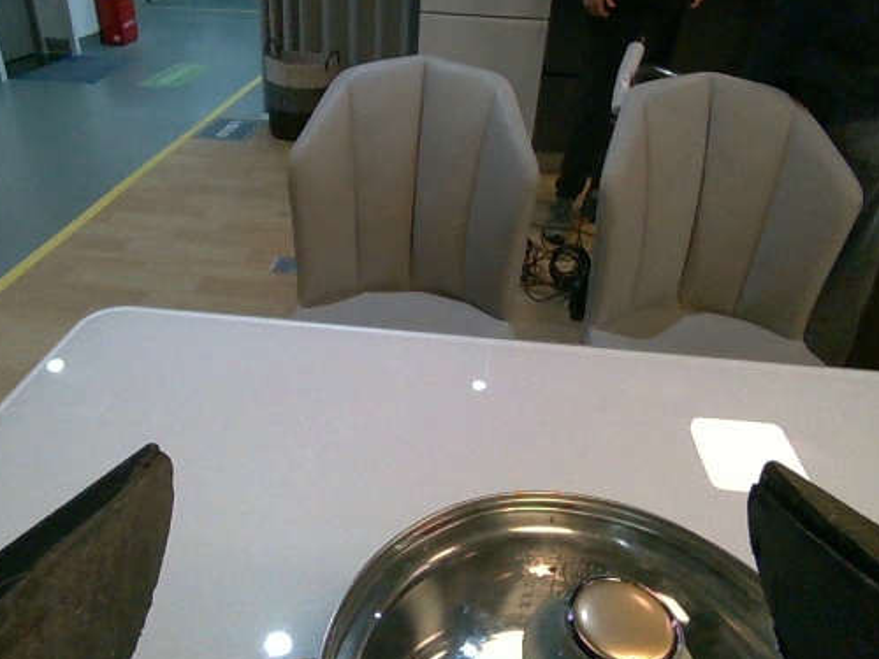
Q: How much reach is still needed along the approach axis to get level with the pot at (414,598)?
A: It's 16.6 cm.
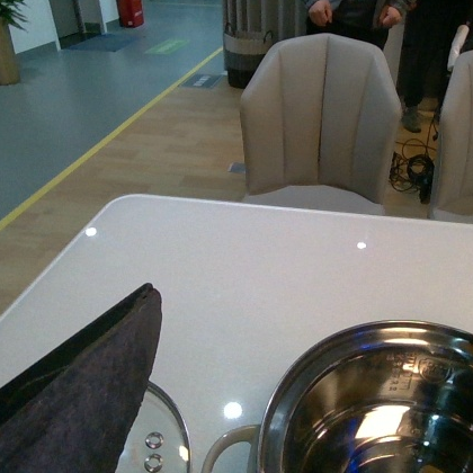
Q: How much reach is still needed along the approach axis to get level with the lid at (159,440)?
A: It's 18.9 cm.
